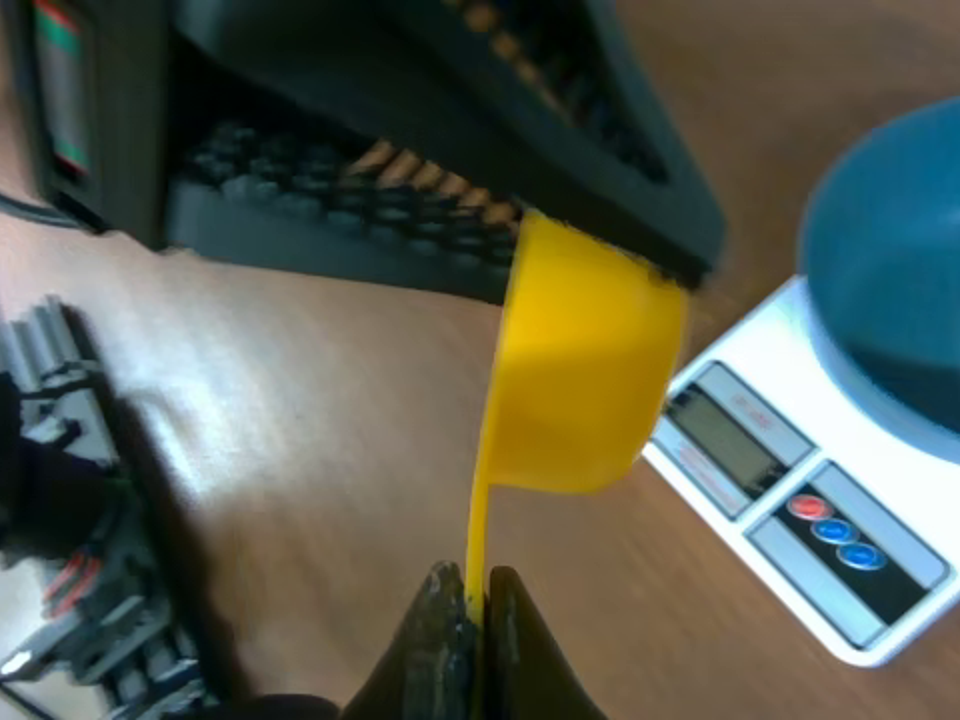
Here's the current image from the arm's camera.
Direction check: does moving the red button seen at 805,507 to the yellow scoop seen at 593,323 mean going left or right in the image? left
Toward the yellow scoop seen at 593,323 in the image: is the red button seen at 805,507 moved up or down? up
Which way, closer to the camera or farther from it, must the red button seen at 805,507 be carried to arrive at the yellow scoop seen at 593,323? closer
